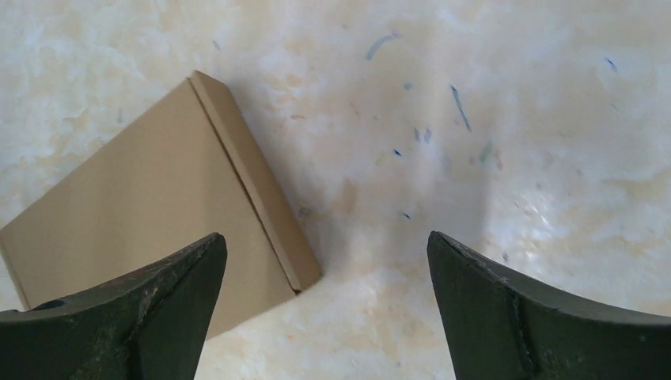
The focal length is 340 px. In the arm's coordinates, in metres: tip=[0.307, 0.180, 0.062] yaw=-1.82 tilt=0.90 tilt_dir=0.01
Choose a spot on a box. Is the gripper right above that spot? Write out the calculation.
Box: at (176, 184)
Where the gripper would land: (354, 228)
Gap right in the image ≈ -0.093 m
Gap up in the image ≈ 0.025 m
Image right, in the arm's axes = (cos(yaw), sin(yaw)) = (cos(-1.82), sin(-1.82)) = (-0.247, -0.969)
Image up, in the arm's axes = (-sin(yaw), cos(yaw)) = (0.969, -0.247)
Move = gap right · image right + gap up · image up = -0.093 · (-0.247, -0.969) + 0.025 · (0.969, -0.247) = (0.047, 0.084) m
Target = tip + move = (0.307, 0.180) + (0.047, 0.084) = (0.354, 0.264) m
Distance to move = √(0.047² + 0.084²) = 0.096 m
Lined up (within 0.02 m)? 0.096 ≥ 0.02, so no
